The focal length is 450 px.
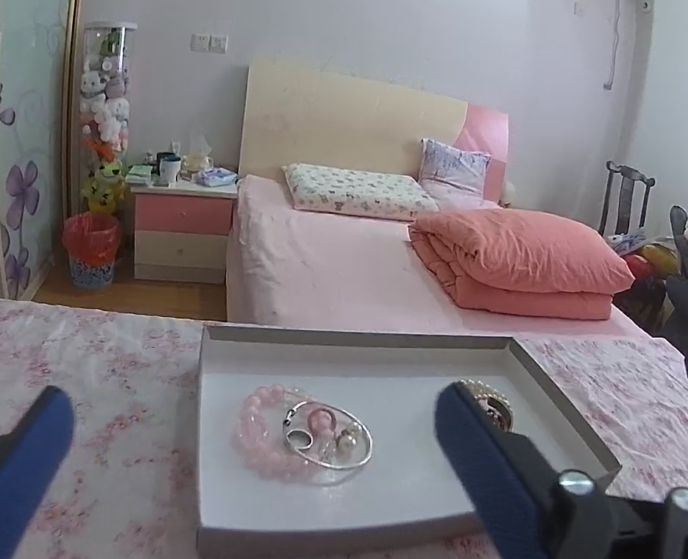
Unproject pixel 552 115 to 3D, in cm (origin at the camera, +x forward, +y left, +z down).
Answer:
(255.3, -138.5, -101.1)

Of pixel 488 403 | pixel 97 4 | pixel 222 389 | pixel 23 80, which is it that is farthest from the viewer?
pixel 97 4

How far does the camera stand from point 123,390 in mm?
323

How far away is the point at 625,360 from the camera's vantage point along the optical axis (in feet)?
1.800

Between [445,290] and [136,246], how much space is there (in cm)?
135.3

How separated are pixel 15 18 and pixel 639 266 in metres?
2.995

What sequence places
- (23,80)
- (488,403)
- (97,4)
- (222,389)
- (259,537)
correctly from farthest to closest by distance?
(97,4), (23,80), (488,403), (222,389), (259,537)

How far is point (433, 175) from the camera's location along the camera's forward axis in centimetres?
227.5

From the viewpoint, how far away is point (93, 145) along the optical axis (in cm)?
176.6

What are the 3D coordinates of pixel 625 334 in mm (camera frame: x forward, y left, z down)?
(1384, -1019, 196)

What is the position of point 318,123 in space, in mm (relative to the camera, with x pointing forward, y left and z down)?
(2135, 110, -767)

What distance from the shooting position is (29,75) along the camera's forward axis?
4.275 feet

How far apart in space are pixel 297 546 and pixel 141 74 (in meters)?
2.212

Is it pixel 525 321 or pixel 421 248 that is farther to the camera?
pixel 421 248

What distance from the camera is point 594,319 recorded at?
4.663ft

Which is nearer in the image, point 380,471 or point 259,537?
point 259,537

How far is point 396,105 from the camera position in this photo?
220.6 cm

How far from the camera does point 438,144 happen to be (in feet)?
7.355

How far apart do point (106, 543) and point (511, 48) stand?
2821 mm

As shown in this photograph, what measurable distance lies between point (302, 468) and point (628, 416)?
1.262 feet

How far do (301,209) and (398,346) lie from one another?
1456 mm

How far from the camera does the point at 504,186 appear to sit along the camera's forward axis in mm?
2544
